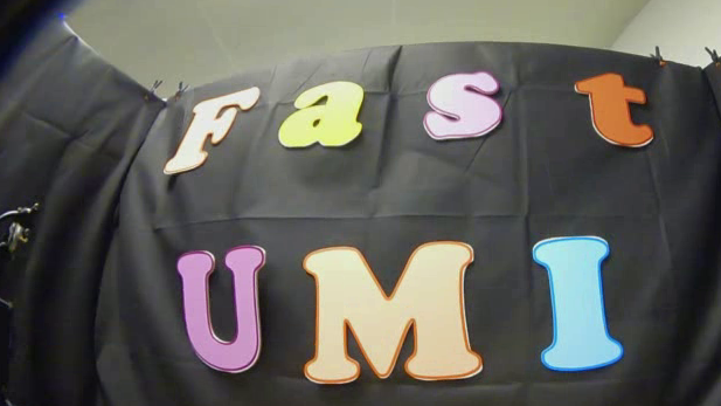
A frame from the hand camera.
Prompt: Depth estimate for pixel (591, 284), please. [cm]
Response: Close to 65.0 cm.

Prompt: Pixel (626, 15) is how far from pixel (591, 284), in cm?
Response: Around 214.9 cm, point to point.

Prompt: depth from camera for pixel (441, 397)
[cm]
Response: I'd estimate 64.8 cm.

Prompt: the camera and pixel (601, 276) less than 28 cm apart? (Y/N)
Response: N

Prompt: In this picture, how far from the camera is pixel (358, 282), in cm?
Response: Close to 78.3 cm.

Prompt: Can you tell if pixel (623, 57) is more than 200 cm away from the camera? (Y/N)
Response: N

